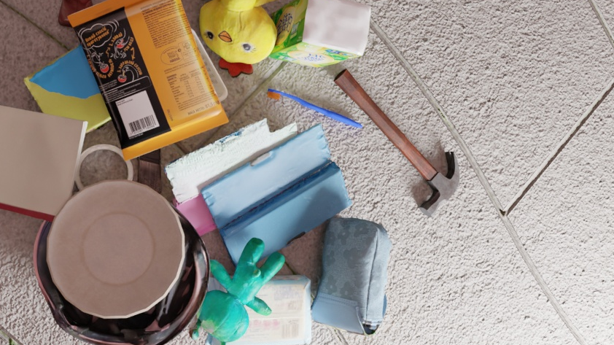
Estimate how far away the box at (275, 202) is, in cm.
108.9
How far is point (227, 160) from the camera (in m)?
1.051
